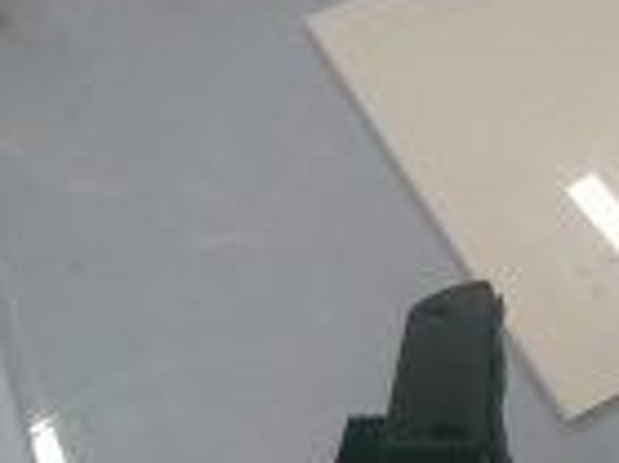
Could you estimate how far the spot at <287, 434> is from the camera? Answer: 17.9 cm
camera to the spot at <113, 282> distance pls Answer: 21.2 cm
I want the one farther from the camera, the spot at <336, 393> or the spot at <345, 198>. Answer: the spot at <345, 198>
